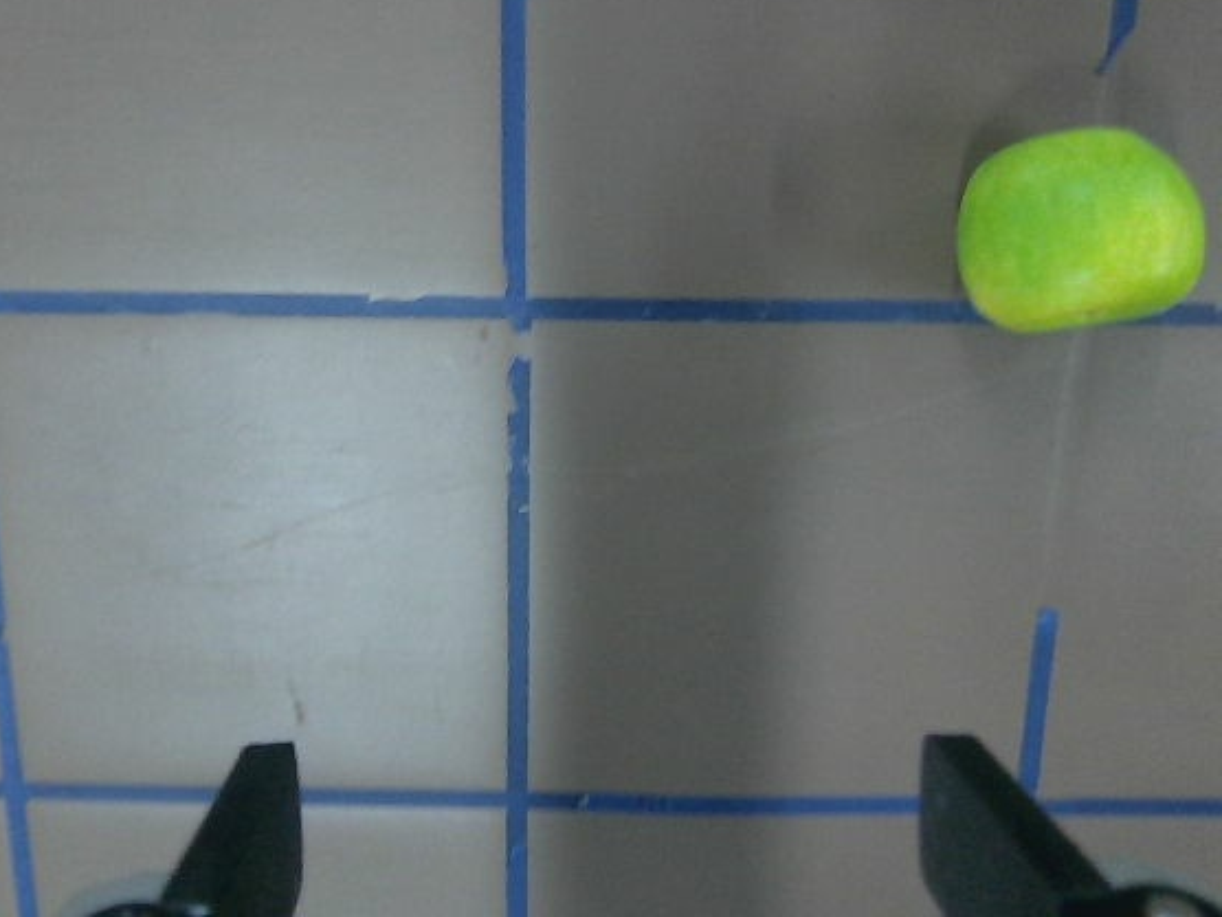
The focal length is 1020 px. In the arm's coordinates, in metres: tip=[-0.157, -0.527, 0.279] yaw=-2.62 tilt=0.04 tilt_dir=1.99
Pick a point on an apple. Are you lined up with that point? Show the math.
Apple: pixel (1082, 225)
Spot straight below the gripper: (560, 423)
Gap right in the picture ≈ 0.186 m
Gap up in the picture ≈ 0.080 m
Picture right, in the arm's axes = (cos(yaw), sin(yaw)) = (cos(-2.62), sin(-2.62)) = (-0.867, -0.498)
Picture up, in the arm's axes = (-sin(yaw), cos(yaw)) = (0.498, -0.867)
Move = gap right × picture right + gap up × picture up = 0.186 × (-0.867, -0.498) + 0.080 × (0.498, -0.867) = (-0.121, -0.162) m
New position = tip + move = (-0.157, -0.527) + (-0.121, -0.162) = (-0.278, -0.689) m
Length of the move = √((-0.121)² + (-0.162)²) = 0.202 m
Lined up (within 0.02 m)? 0.202 ≥ 0.02, so no
